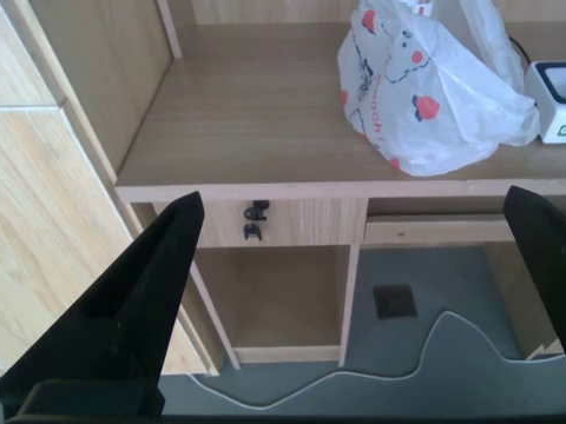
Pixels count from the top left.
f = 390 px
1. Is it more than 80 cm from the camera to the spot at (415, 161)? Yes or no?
No
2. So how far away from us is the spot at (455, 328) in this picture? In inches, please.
Depth: 38.9 in.
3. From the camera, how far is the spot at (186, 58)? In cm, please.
About 66.1 cm from the camera.
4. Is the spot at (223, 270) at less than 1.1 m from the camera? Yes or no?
Yes
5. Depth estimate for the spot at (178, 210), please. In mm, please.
119 mm.
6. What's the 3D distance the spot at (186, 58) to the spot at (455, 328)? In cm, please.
My estimate is 88.9 cm.
